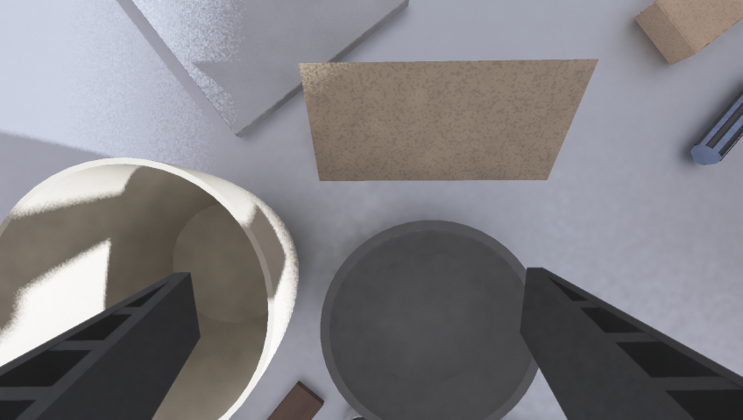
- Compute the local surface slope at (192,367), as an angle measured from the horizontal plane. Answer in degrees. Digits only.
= 80
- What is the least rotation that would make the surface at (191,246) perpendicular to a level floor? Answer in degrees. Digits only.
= 90
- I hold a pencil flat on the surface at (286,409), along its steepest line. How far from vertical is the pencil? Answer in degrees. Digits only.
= 90
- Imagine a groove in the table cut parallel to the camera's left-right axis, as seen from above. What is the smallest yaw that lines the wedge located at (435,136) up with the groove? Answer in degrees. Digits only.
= 0
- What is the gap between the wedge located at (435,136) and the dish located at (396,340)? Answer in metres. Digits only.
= 0.027
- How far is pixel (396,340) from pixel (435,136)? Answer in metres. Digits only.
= 0.101
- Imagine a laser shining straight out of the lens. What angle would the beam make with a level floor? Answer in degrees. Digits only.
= 87
